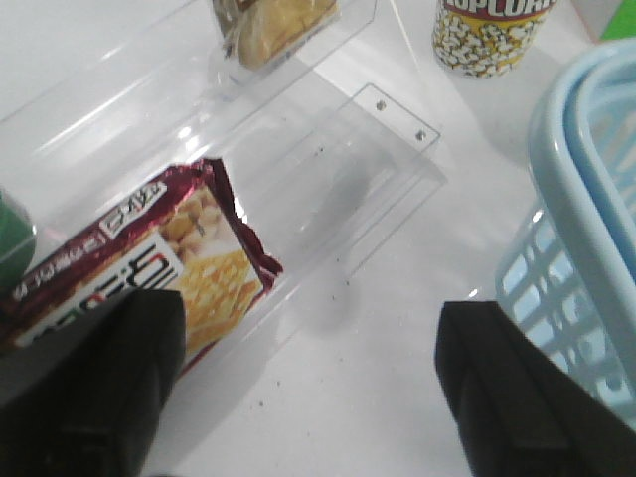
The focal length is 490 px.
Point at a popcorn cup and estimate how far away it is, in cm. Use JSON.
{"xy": [482, 37], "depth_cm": 41.4}
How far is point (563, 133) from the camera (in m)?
0.202
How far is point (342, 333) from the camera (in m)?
0.348
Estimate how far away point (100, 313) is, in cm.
9.5
